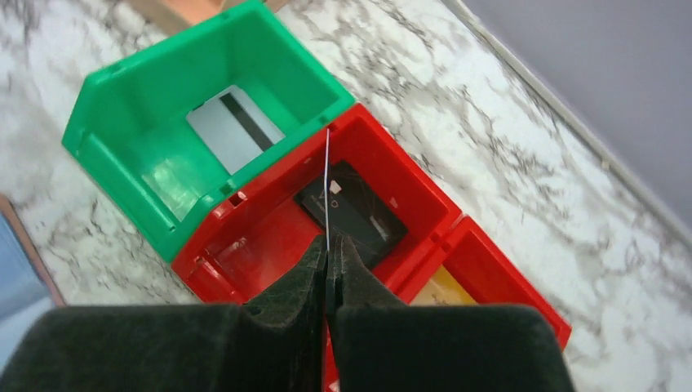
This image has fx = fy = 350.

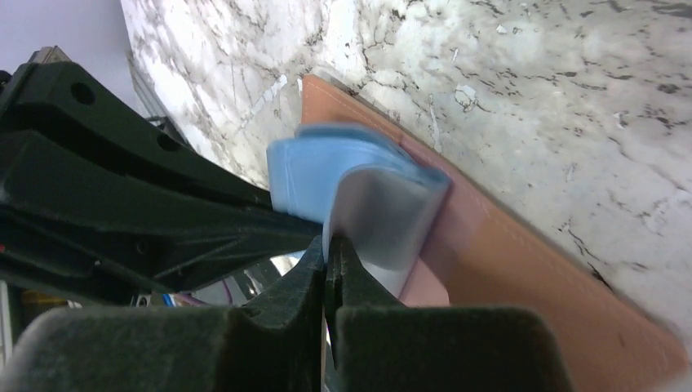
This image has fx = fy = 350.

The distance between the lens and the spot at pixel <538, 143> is 9.7 centimeters.
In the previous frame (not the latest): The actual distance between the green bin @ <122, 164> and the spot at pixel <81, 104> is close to 4.6 centimeters.
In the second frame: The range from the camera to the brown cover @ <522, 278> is 11.1 centimeters.
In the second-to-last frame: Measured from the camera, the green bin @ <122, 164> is 24.7 centimeters away.
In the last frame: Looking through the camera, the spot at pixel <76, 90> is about 11.8 centimeters away.
